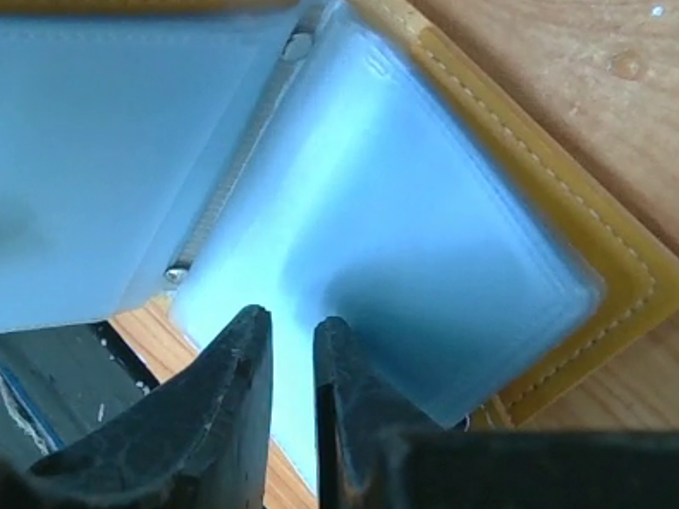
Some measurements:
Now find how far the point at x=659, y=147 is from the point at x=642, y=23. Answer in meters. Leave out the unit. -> 0.02
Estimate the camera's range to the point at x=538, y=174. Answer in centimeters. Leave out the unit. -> 12
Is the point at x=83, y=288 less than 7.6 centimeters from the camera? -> No
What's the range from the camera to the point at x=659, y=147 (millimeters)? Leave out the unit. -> 108
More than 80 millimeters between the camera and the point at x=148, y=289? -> Yes
